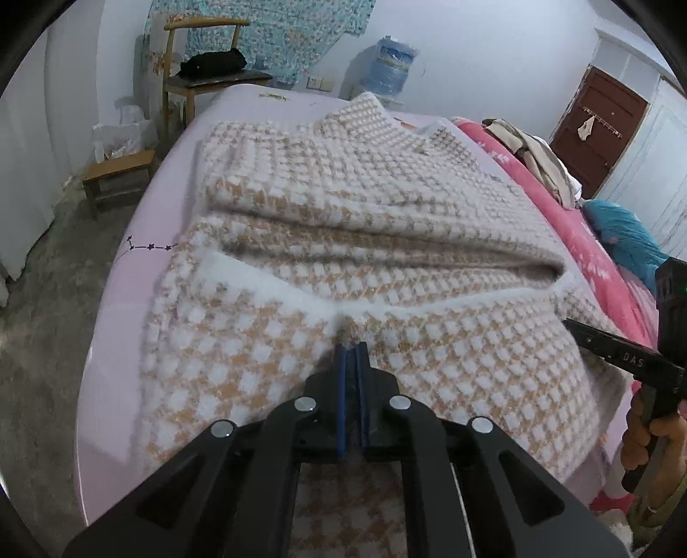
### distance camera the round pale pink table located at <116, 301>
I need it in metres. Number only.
0.113

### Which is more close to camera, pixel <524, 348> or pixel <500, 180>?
pixel <524, 348>

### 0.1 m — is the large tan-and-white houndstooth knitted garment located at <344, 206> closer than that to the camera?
no

